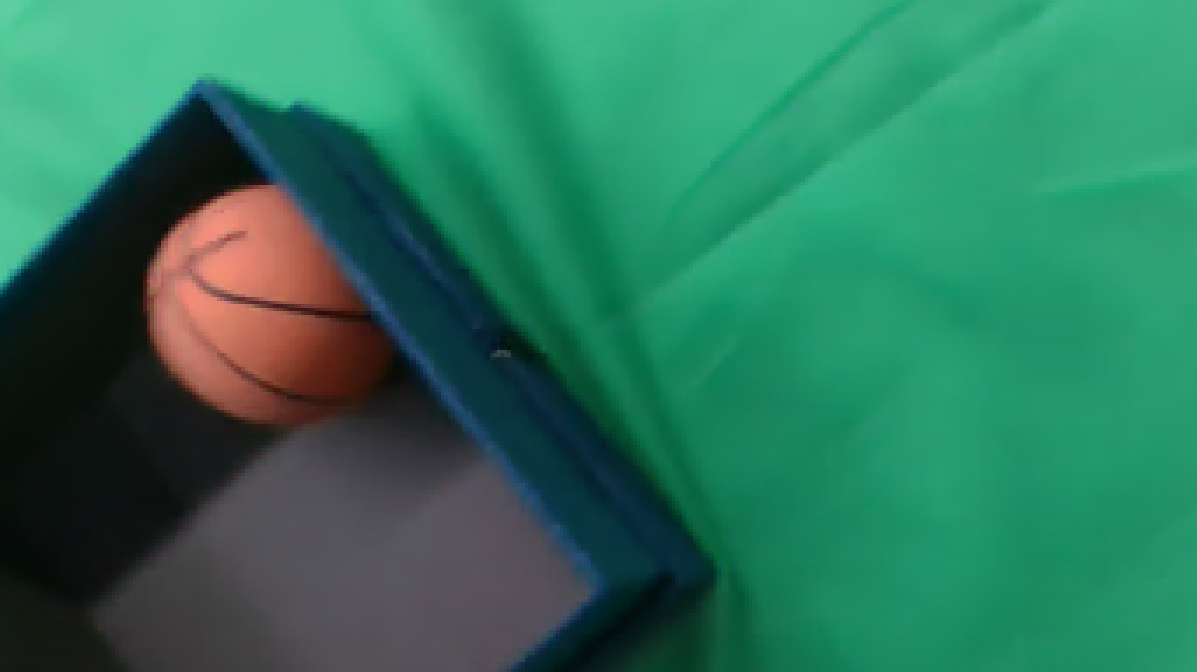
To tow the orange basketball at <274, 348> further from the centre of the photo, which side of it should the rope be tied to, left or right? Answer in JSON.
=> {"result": "left"}
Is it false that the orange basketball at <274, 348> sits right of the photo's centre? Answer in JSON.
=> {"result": "yes"}
